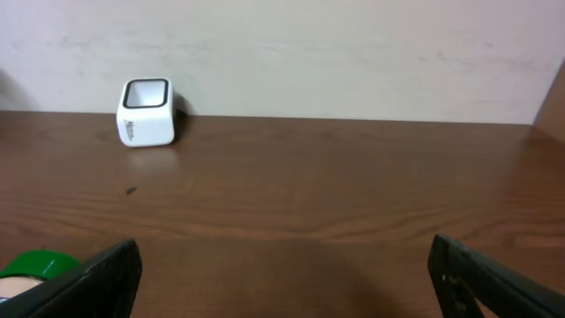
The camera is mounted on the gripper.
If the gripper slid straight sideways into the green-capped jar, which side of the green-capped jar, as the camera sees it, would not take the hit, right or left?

left

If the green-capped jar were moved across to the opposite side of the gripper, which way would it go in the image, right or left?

right

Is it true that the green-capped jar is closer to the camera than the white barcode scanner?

yes

